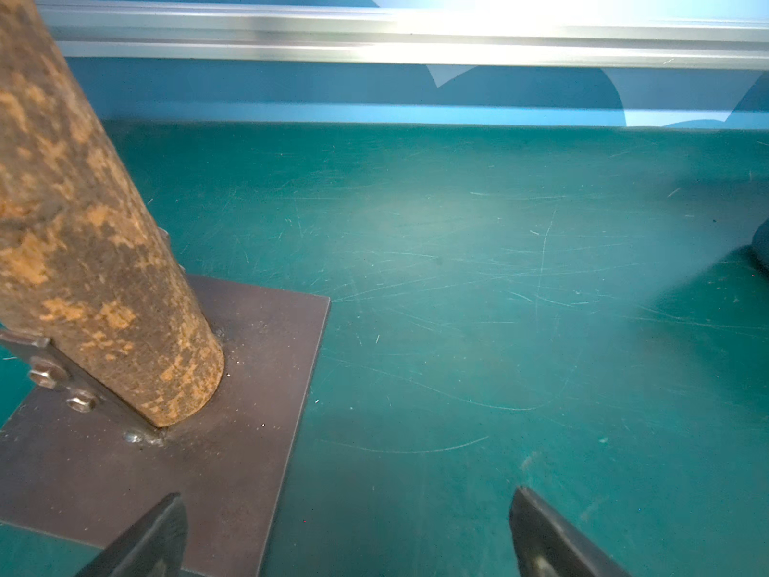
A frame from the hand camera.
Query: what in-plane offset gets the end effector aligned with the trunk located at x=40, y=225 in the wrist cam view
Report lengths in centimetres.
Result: Go 7 cm to the left and 7 cm up.
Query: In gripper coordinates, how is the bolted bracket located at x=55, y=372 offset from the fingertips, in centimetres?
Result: The bolted bracket located at x=55, y=372 is 9 cm to the left, 2 cm up and 2 cm forward.
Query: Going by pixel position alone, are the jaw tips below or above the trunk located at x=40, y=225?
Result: The jaw tips appear below the trunk located at x=40, y=225 in the picture.
